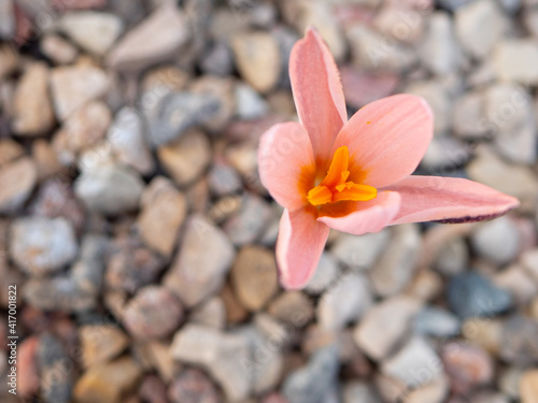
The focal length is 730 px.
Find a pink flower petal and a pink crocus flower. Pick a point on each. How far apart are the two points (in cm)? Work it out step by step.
Pink flower petal: at (317, 92), depth ≈ 14.7 cm
Pink crocus flower: at (353, 167), depth ≈ 15.0 cm
Offset across the image ≈ 1.7 cm
Depth offset = 15.0 - 14.7 = 0.3 cm
Total distance = sqrt(offset across the image^2 + depth offset^2) = sqrt(1.7^2 + 0.3^2) = 1.7 cm
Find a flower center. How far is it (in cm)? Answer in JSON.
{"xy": [339, 184], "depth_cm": 14.5}
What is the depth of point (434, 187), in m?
0.14
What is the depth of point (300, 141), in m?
0.14
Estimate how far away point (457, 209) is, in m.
0.14
